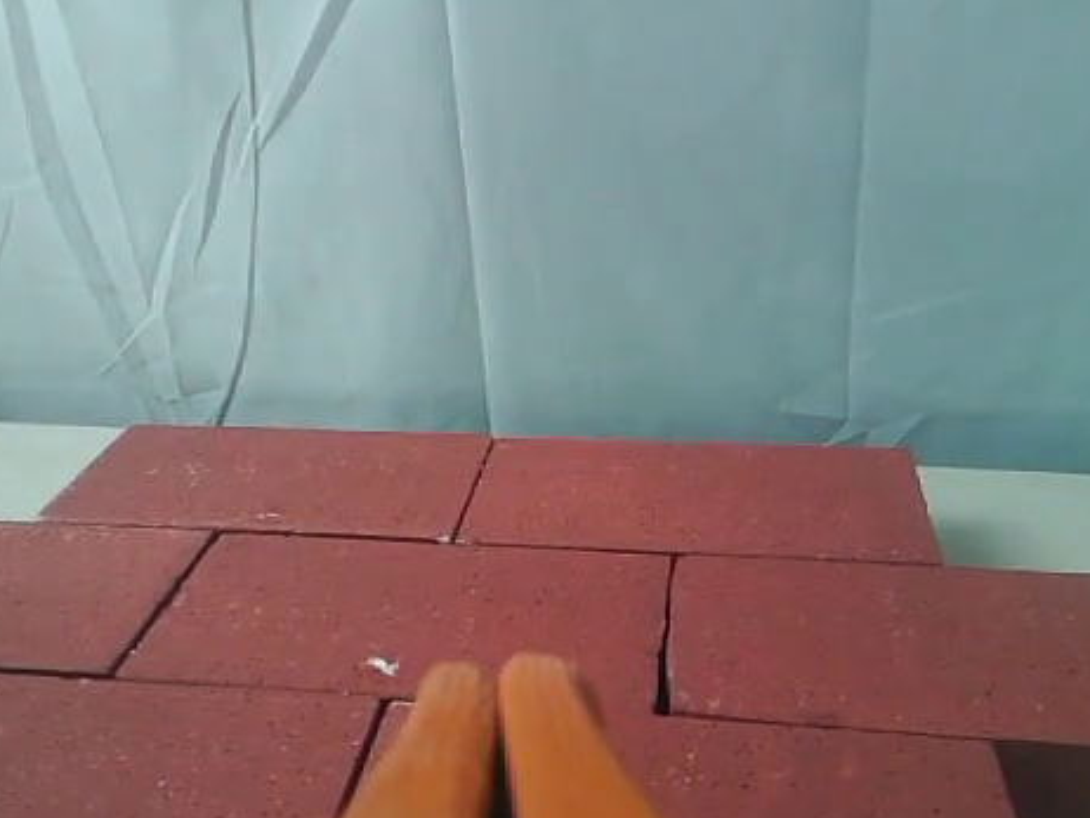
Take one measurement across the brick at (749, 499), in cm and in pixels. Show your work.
True size ≈ 23.3 cm
Opposite edges: (477, 488), (922, 506)
Apparent size = √((922 - 477)² + (506 - 488)²) = 445 px
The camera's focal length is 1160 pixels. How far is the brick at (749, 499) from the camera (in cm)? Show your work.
Distance from the camera = focal length · true size / apparent size = 1160 · 23.3 / 445 = 60.7 cm
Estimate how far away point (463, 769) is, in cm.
9.2
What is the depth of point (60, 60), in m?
0.785
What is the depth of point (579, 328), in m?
0.791
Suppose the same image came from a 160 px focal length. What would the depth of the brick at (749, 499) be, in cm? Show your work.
Distance from the camera = focal length · true size / apparent size = 160 · 23.3 / 445 = 8.4 cm
